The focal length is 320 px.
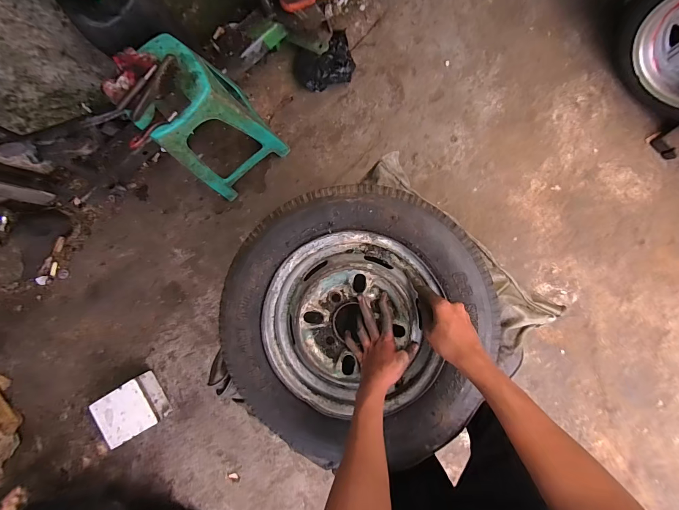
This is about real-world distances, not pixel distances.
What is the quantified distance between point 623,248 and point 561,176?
325 millimetres

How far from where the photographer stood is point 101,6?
79.6 cm

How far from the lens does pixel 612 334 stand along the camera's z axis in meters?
1.105

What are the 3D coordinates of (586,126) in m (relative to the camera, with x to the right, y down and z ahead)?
(0.867, -0.450, 1.116)

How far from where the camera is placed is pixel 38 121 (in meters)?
1.132

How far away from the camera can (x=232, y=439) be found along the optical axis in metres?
1.266

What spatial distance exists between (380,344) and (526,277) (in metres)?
0.833

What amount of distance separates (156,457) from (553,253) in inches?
67.52

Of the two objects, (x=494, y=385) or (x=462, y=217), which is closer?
(x=494, y=385)

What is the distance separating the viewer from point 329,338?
589mm

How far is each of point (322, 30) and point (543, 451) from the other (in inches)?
52.40

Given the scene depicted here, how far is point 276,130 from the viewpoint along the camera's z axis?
1.279 metres

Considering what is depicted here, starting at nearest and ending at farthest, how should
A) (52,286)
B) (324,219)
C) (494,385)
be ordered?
(494,385), (324,219), (52,286)

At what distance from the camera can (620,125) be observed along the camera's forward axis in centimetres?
110.9

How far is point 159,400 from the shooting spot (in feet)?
4.155

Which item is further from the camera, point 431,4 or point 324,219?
point 431,4

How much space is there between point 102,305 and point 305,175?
1.036 meters

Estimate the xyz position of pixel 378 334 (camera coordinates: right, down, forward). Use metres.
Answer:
(0.070, 0.140, 0.564)

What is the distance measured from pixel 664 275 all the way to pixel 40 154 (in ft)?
6.832

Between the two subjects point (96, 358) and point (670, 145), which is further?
point (96, 358)

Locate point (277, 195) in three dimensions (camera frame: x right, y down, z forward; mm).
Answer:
(-249, -239, 1282)

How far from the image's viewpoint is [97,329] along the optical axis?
140.7 centimetres

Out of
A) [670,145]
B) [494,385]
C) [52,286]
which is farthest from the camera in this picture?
[52,286]
